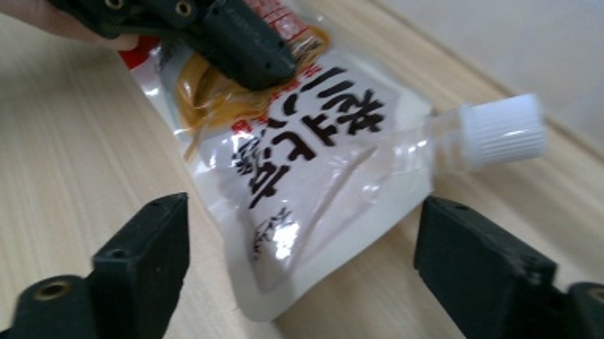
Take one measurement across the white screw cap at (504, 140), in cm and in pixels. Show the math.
Actual span: about 1.8 cm
Edge pixels: (497, 101), (508, 162)
Span in pixels = sqrt((508 - 497)^2 + (162 - 101)^2) = 62 px
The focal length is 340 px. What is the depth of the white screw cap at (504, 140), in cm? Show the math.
Depth = focal length * actual span / span in pixels = 340 * 1.8 / 62 = 9.9 cm
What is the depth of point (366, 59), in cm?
14.5
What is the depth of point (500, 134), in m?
0.095
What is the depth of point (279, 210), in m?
0.109
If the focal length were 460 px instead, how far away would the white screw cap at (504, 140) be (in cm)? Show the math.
Depth = focal length * actual span / span in pixels = 460 * 1.8 / 62 = 13.4 cm
